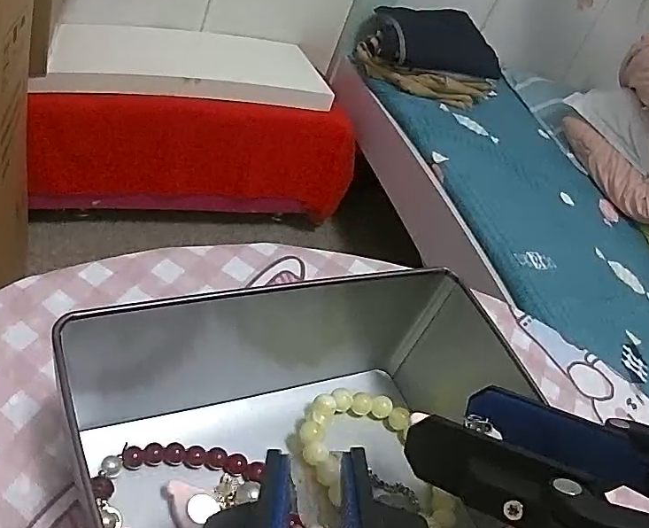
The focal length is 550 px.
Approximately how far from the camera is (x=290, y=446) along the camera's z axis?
201 mm

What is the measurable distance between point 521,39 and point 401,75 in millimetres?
607

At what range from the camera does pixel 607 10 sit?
61.42 inches

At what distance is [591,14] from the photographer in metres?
1.565

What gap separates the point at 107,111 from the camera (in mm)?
1021

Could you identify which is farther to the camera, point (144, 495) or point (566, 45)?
point (566, 45)

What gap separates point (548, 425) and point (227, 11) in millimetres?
1407

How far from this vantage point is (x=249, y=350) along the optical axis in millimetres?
187

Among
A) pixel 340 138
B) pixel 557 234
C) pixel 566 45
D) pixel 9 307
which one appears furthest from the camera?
pixel 566 45

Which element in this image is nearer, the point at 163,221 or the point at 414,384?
the point at 414,384

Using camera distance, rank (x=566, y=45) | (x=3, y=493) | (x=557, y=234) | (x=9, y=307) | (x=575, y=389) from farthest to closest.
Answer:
(x=566, y=45) > (x=557, y=234) > (x=575, y=389) > (x=9, y=307) > (x=3, y=493)

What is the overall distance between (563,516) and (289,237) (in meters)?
1.352

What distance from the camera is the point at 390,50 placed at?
4.149 ft

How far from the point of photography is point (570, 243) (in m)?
1.053

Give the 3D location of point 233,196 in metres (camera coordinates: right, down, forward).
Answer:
(-0.217, -0.165, 1.300)

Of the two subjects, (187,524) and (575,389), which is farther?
(575,389)

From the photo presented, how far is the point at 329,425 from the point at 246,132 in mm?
1044

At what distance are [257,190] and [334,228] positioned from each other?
0.295m

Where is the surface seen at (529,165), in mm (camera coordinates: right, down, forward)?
(495, -248, 1255)

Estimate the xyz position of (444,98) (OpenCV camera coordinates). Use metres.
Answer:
(0.299, -0.421, 1.321)

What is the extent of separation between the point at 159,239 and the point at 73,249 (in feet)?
0.689

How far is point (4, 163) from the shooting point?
720mm

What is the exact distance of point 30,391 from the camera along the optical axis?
0.185 m
